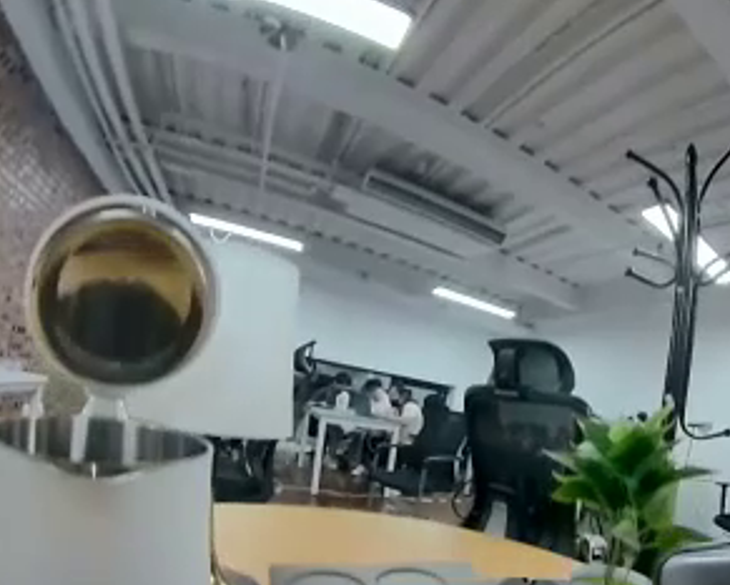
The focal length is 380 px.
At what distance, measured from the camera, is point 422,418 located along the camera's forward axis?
3.399 m

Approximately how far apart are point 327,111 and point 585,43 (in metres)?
1.905

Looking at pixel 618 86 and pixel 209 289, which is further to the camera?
pixel 618 86

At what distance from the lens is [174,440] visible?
0.240m

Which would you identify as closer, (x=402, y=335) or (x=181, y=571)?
(x=181, y=571)

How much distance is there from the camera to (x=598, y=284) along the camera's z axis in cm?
420.0

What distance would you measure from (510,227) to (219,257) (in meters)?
3.871

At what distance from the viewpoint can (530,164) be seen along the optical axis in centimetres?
265.3

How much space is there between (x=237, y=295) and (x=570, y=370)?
0.926m

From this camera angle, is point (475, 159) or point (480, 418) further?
point (475, 159)

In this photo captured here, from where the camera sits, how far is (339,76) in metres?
2.411

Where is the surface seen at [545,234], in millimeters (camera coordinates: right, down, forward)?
(1813, -677, 3715)

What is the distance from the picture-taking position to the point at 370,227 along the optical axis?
418.8 centimetres

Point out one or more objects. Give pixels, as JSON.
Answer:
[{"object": "teapot", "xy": [99, 556]}]

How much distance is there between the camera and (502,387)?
3.526 ft

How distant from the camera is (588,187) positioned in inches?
110.32

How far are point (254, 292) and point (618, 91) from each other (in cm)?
245.5

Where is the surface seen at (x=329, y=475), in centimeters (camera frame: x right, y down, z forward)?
(-48.0, 194.2, 397.1)
